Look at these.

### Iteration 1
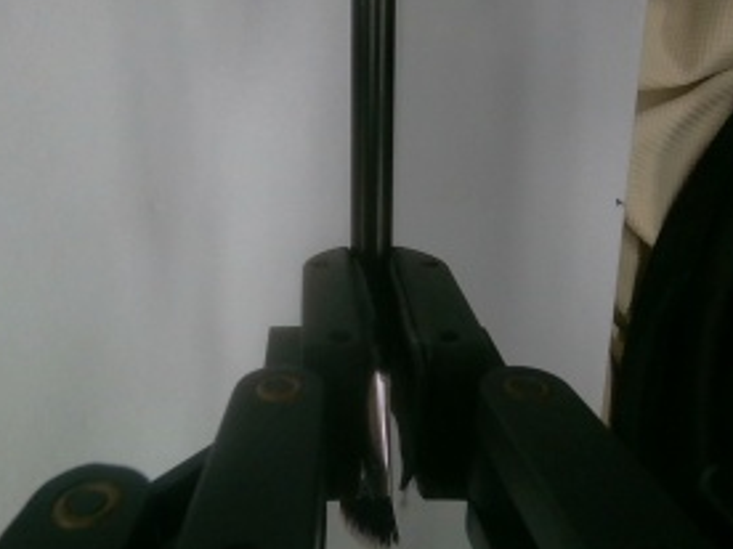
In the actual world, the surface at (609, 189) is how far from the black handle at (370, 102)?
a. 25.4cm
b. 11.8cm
b. 11.8cm
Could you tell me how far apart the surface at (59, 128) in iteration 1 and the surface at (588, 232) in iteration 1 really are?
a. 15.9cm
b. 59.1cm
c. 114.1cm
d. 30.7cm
a. 15.9cm
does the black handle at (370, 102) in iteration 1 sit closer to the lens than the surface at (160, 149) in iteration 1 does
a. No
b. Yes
b. Yes

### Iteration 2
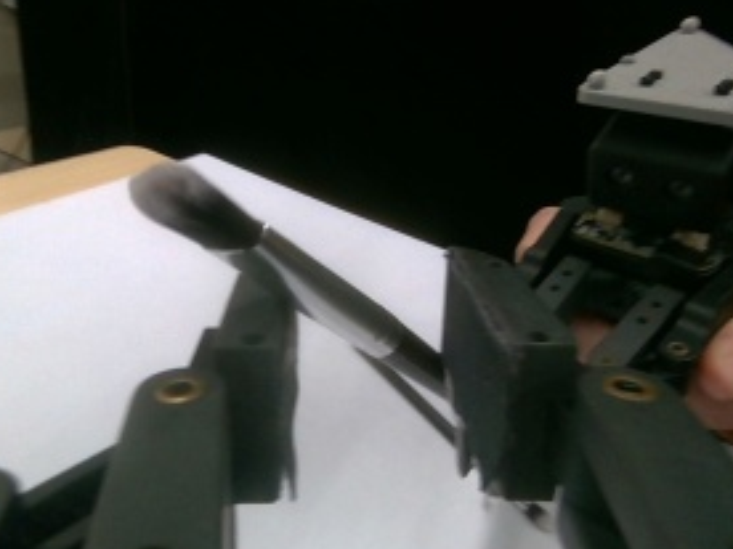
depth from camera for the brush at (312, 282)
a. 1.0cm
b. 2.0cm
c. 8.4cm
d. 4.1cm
c. 8.4cm
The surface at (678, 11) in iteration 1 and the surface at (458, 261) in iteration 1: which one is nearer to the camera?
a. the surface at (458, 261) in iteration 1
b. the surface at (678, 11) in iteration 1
a. the surface at (458, 261) in iteration 1

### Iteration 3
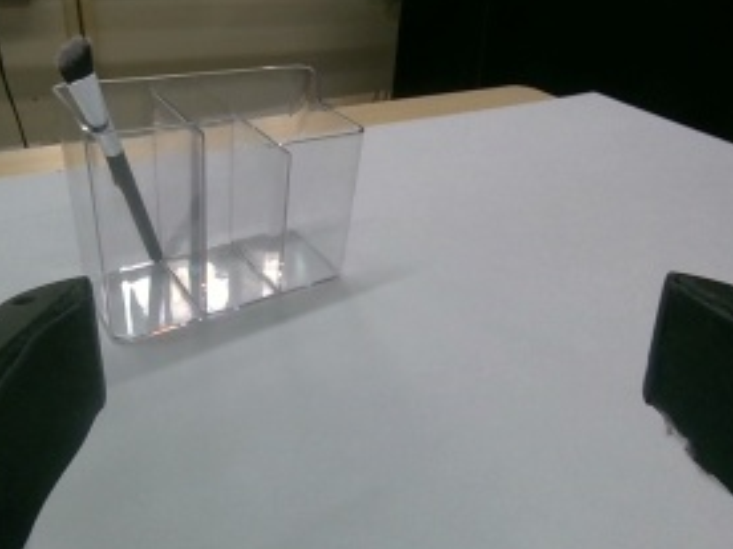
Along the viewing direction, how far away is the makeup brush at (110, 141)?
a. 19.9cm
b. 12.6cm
a. 19.9cm
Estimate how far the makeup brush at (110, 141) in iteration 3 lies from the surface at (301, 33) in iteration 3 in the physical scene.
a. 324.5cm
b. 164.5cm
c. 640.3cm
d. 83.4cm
b. 164.5cm
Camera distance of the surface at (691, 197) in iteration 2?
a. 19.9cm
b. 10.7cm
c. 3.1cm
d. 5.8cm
a. 19.9cm
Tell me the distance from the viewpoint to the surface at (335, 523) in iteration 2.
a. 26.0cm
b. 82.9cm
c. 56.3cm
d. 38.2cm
a. 26.0cm
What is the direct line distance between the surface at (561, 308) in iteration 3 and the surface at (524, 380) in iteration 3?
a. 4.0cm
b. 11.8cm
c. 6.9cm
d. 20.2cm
c. 6.9cm
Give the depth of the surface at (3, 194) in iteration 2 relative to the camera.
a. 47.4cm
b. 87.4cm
a. 47.4cm
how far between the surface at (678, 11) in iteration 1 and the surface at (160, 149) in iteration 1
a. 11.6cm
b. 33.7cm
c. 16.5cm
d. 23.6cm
d. 23.6cm
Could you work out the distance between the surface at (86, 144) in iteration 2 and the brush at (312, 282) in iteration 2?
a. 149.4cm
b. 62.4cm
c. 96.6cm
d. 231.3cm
a. 149.4cm
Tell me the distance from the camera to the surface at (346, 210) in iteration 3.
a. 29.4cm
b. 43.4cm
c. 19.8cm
a. 29.4cm
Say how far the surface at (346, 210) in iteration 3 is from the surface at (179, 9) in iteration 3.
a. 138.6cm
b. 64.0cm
a. 138.6cm
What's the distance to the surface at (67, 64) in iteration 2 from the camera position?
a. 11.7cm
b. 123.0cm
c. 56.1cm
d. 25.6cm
b. 123.0cm
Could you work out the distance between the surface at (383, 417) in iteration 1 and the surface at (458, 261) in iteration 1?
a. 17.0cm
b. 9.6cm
b. 9.6cm
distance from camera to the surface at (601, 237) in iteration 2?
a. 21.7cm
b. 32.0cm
a. 21.7cm
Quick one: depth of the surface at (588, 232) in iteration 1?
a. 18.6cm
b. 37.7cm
a. 18.6cm
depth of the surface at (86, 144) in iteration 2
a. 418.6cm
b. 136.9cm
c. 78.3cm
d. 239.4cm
b. 136.9cm
